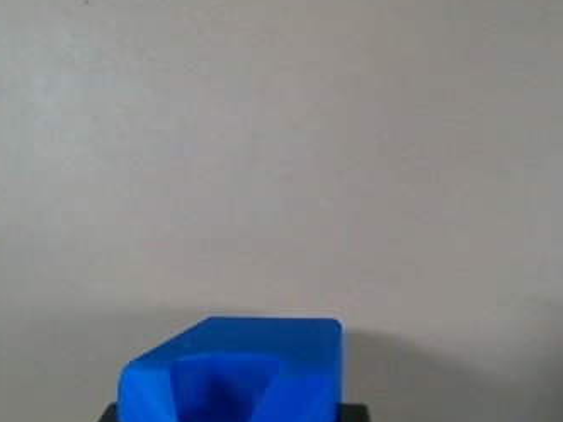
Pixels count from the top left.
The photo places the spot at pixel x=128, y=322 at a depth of 26.2 centimeters.
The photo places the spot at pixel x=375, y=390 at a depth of 25.3 centimeters.
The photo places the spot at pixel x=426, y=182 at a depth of 25.4 centimeters.
